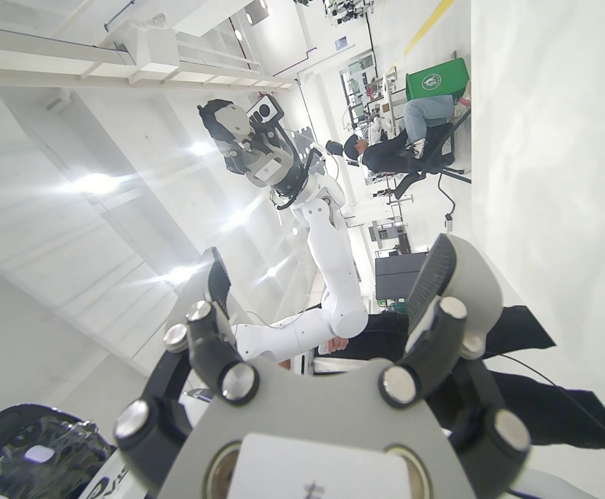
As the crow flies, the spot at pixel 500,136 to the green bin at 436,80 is 206 centimeters.
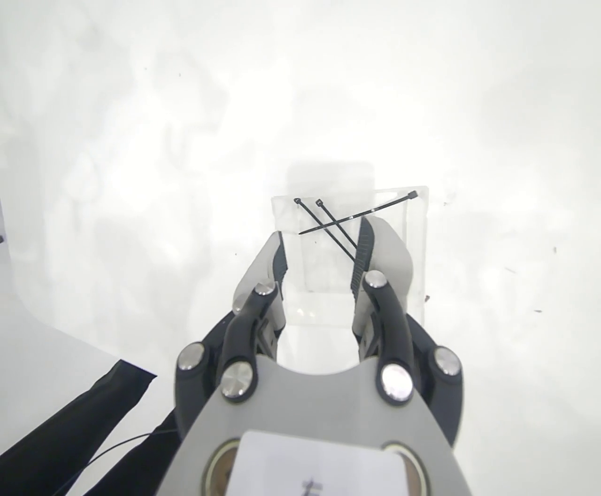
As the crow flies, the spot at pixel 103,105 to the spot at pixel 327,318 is 29 centimeters.
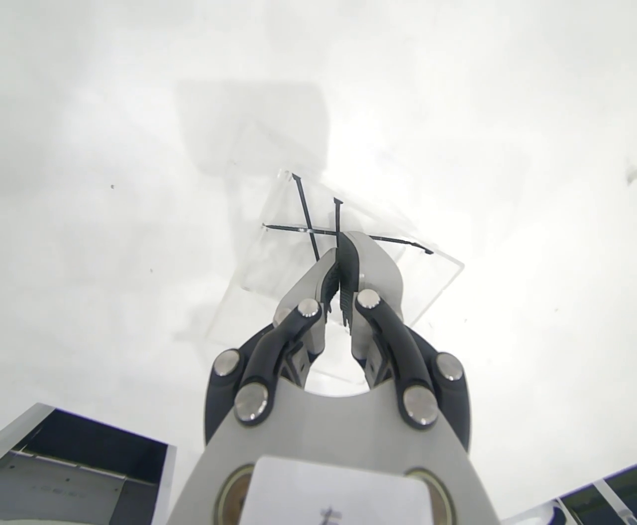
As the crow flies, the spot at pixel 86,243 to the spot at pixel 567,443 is 51 centimeters.
